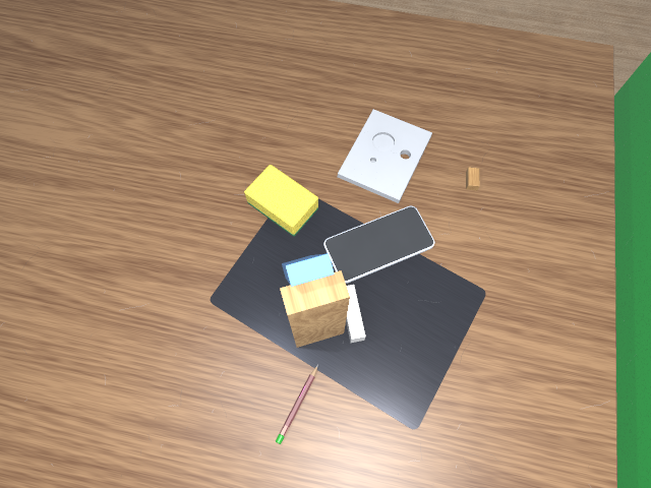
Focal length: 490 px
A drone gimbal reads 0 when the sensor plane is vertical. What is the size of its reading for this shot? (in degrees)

68

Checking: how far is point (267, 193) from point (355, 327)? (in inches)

9.4

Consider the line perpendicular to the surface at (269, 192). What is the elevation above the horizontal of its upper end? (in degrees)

90

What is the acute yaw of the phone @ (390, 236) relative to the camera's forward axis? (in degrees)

67

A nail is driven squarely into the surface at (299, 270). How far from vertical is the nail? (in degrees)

21

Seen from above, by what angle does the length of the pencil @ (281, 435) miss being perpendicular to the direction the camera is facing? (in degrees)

63

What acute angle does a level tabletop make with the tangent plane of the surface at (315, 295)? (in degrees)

0

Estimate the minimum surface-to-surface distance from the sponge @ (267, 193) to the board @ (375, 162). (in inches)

2.5

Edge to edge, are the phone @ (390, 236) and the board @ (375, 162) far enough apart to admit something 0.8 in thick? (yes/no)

no

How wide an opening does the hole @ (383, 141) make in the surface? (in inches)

1.5

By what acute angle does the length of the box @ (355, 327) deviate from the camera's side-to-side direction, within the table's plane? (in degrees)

79

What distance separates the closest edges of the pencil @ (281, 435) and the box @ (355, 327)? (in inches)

2.1

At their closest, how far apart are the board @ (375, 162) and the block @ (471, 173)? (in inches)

2.9

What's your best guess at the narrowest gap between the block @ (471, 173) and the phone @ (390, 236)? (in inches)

3.5

